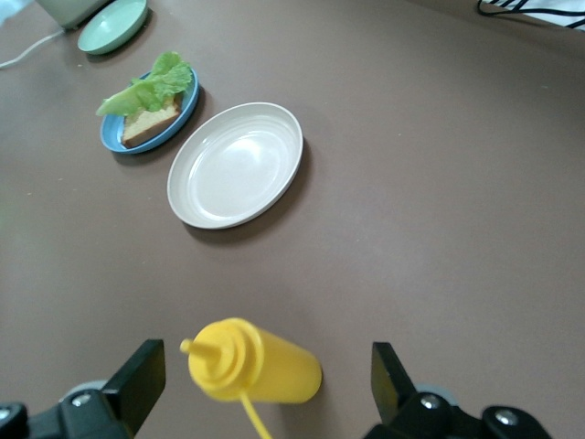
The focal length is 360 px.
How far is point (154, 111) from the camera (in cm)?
59.0
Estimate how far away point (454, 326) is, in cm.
30.1
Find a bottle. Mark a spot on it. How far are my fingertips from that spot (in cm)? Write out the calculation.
Where the fingertips would meet: at (271, 350), depth ≈ 16.4 cm
Bottle: at (252, 361), depth ≈ 20.5 cm
Forward = object depth - fingertip depth = 20.5 - 16.4 = 4.1 cm
Right of the fingertips ≈ -1.4 cm
Down from the fingertips ≈ 2.2 cm
Straight-line distance = sqrt(forward^2 + right^2 + down^2) = sqrt(4.1^2 + (-1.4)^2 + 2.2^2) = 4.9 cm
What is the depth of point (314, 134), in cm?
46.5
